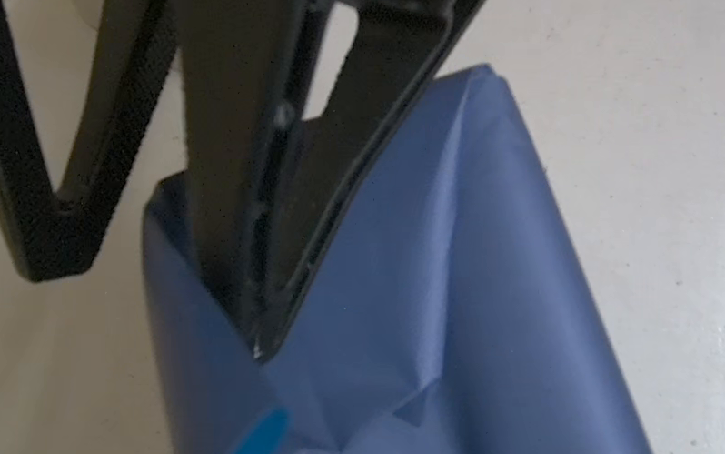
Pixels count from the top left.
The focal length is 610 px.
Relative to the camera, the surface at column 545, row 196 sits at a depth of one hundred ten millimetres.
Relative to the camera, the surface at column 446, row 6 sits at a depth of one hundred six millimetres.
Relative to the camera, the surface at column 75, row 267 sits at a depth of one hundred twenty-nine millimetres.
